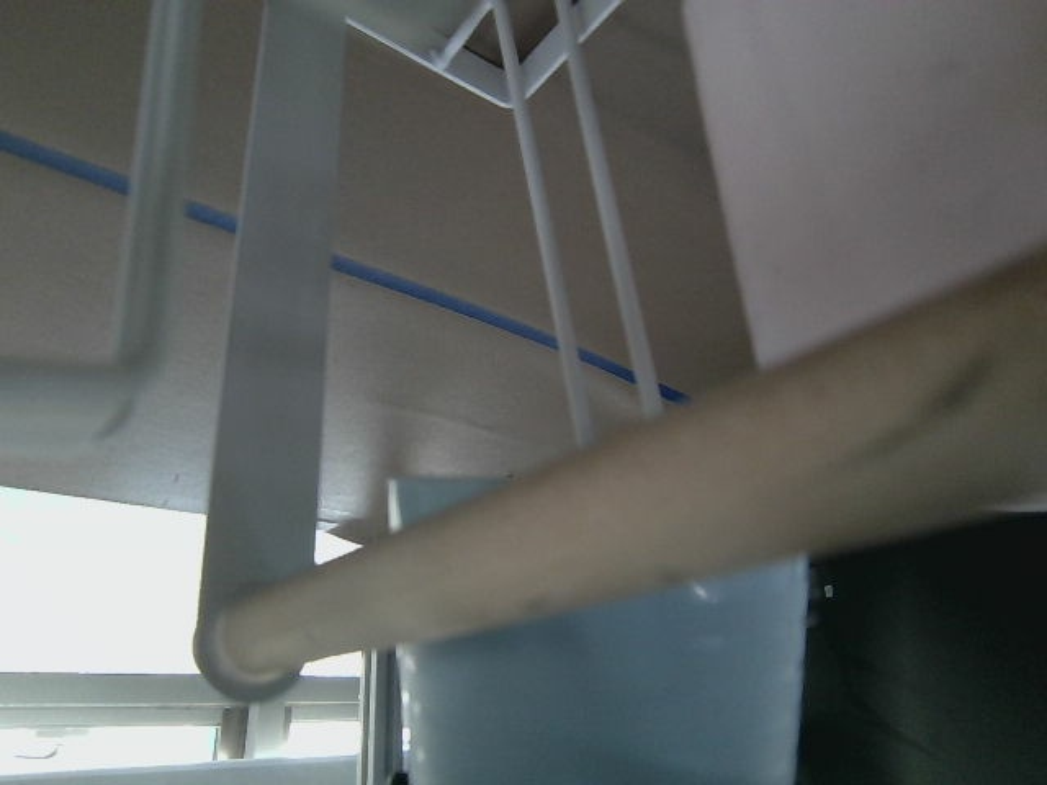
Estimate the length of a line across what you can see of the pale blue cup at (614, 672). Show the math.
Real size ≈ 6.1 cm
Opposite edges: (401, 672), (800, 672)
Apparent size = 800 − 401 = 399 px
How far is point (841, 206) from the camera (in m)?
0.111
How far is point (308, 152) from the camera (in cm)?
17.0
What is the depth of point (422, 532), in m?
0.081
